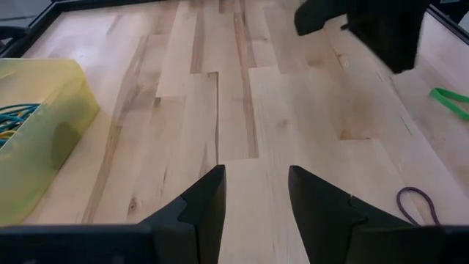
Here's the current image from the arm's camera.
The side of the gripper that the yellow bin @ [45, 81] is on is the left.
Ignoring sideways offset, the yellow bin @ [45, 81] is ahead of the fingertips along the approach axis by 21 cm.
